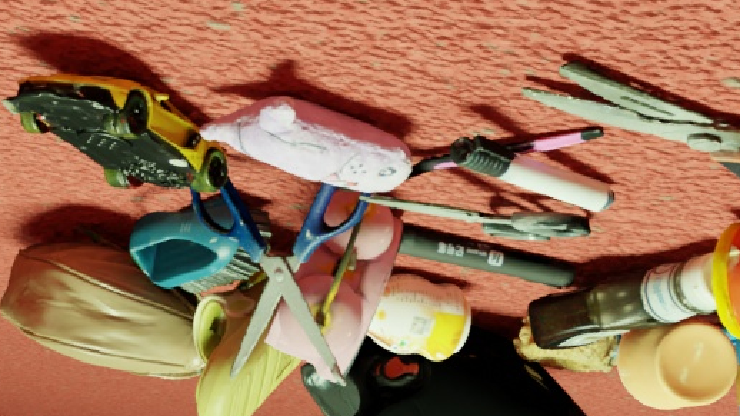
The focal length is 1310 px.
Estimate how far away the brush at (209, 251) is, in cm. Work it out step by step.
Edges: (132, 259), (270, 224)
Real span across the line of sight ~ 9.9 cm
Apparent span = sqrt((270 - 132)**2 + (259 - 224)**2) = 142 px
Depth = focal length * real span / apparent span = 1310 * 9.9 / 142 = 91.3 cm
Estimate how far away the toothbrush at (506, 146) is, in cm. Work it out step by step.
Edges: (413, 166), (603, 130)
Real span across the line of sight ~ 10.9 cm
Apparent span = sqrt((603 - 413)**2 + (166 - 130)**2) = 193 px
Depth = focal length * real span / apparent span = 1310 * 10.9 / 193 = 74.0 cm
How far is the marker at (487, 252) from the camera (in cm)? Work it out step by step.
Edges: (401, 239), (576, 276)
Real span across the line of sight ~ 12.6 cm
Apparent span = sqrt((576 - 401)**2 + (276 - 239)**2) = 179 px
Depth = focal length * real span / apparent span = 1310 * 12.6 / 179 = 92.2 cm
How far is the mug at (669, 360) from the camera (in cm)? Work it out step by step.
Edges: (616, 364), (738, 364)
Real span across the line of sight ~ 9.0 cm
Apparent span = 738 - 616 = 122 px
Depth = focal length * real span / apparent span = 1310 * 9.0 / 122 = 96.6 cm
